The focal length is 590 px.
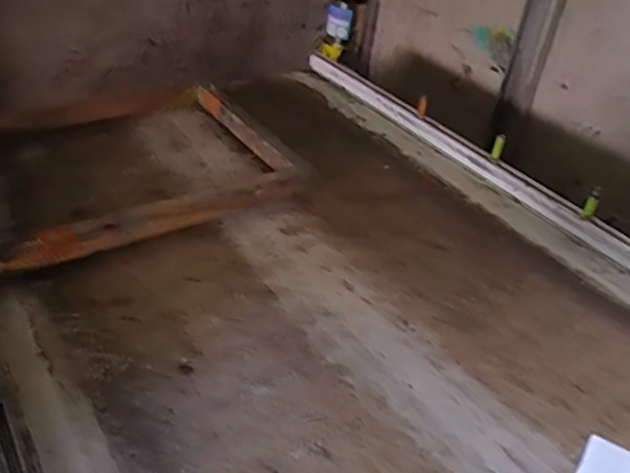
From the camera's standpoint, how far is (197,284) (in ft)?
2.481

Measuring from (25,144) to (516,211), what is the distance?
32.37 inches

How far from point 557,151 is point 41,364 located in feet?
4.021

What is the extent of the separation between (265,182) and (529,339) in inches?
16.90

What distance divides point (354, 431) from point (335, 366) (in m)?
0.087

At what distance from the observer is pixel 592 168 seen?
1355mm

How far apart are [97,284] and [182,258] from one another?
114mm

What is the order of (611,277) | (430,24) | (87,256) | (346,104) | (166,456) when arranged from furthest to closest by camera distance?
(430,24)
(346,104)
(611,277)
(87,256)
(166,456)

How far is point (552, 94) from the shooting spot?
1.380 m

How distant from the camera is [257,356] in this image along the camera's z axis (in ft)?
2.222

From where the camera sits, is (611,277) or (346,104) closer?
(611,277)

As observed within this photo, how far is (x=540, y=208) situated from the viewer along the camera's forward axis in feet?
3.191

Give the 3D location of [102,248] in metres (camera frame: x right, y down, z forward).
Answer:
(-0.287, 0.016, 0.780)

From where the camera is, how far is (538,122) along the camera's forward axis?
1.424 m

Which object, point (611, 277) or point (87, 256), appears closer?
point (87, 256)

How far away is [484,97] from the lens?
1.556m

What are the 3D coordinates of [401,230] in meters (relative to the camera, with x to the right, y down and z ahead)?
(0.131, -0.009, 0.895)

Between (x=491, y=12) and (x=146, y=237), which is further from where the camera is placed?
(x=491, y=12)

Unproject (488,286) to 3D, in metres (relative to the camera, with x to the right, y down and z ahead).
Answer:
(0.232, 0.067, 0.800)

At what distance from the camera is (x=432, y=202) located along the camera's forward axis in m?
0.972

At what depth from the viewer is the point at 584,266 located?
873 millimetres

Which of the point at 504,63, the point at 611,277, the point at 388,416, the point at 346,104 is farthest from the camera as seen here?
the point at 504,63

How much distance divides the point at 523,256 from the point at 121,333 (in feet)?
1.875
